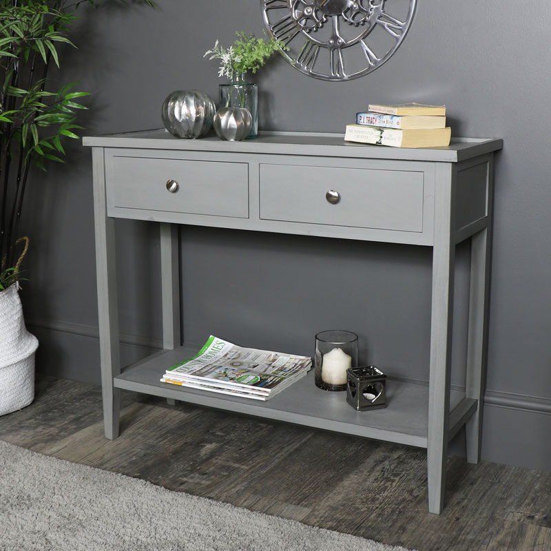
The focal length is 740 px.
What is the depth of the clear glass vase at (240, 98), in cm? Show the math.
Endpoints: (246, 79), (246, 137)
Actual span ≈ 16.6 cm
Span in the image = 137 − 79 = 58 px
Depth = focal length × actual span / span in the image = 740 × 16.6 / 58 = 211.8 cm
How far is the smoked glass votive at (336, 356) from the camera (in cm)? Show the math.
Endpoints: (336, 329), (336, 391)
Actual span ≈ 17.7 cm
Span in the image = 391 − 329 = 62 px
Depth = focal length × actual span / span in the image = 740 × 17.7 / 62 = 211.3 cm
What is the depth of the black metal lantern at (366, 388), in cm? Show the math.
Endpoints: (366, 365), (366, 410)
Actual span ≈ 12.1 cm
Span in the image = 410 − 365 = 45 px
Depth = focal length × actual span / span in the image = 740 × 12.1 / 45 = 199.0 cm
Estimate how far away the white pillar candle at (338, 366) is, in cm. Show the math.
Endpoints: (336, 348), (336, 385)
Actual span ≈ 10.8 cm
Span in the image = 385 − 348 = 37 px
Depth = focal length × actual span / span in the image = 740 × 10.8 / 37 = 216.0 cm
